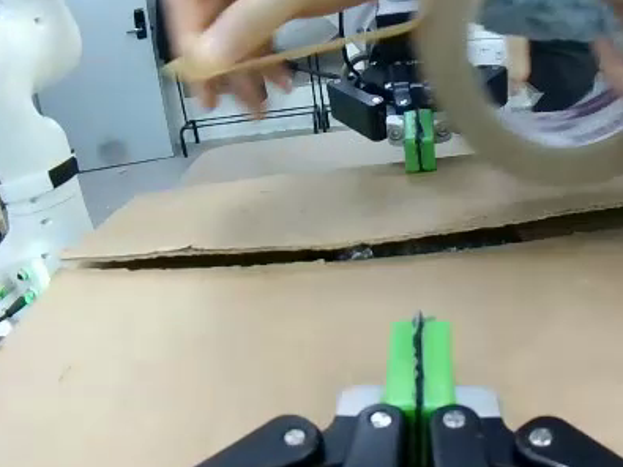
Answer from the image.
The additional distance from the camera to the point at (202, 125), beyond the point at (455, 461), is 4091 millimetres.
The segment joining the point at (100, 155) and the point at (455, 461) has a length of 4343 millimetres.
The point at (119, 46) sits 3665 millimetres from the camera.
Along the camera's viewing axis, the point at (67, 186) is 681 millimetres out.
